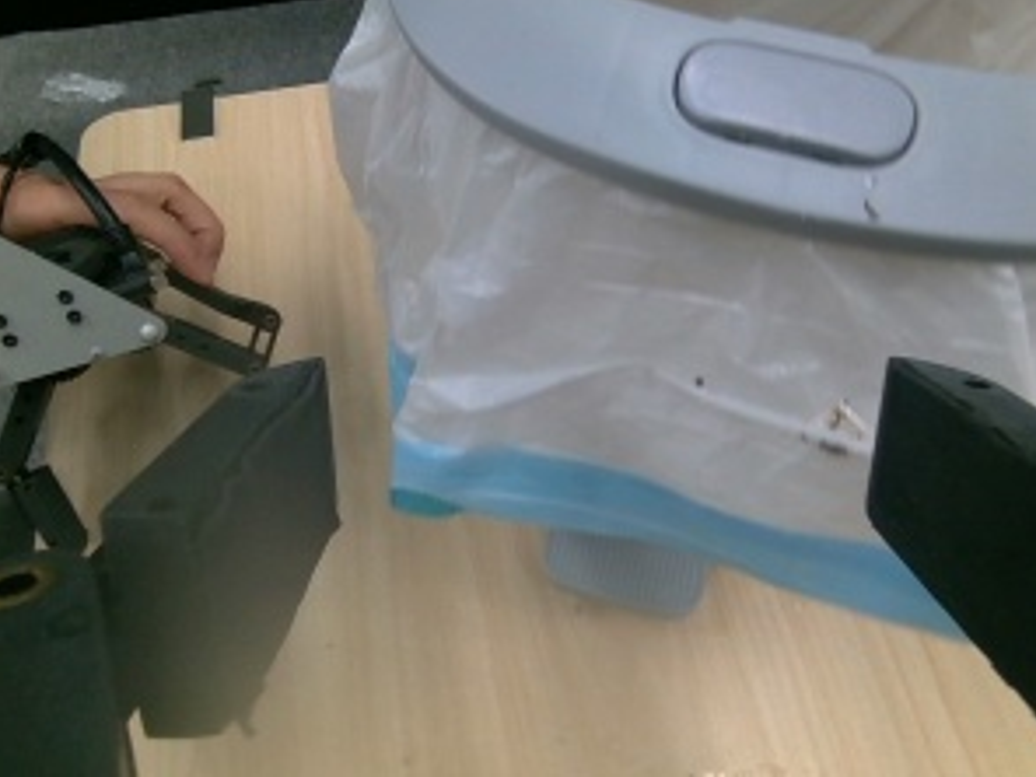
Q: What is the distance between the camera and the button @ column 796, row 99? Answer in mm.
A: 132 millimetres
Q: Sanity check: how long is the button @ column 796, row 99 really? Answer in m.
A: 0.040 metres
